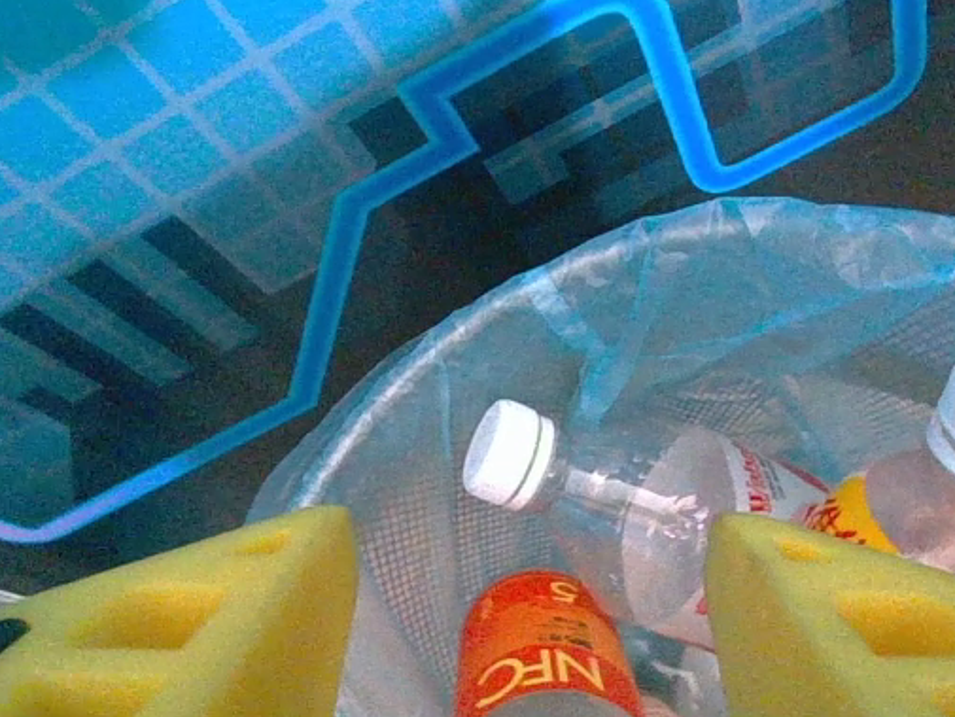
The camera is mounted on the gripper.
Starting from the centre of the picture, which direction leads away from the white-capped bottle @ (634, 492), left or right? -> left
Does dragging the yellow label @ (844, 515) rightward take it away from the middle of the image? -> yes
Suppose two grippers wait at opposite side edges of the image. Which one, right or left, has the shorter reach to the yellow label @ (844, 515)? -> right
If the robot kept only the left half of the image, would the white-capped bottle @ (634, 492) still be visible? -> no
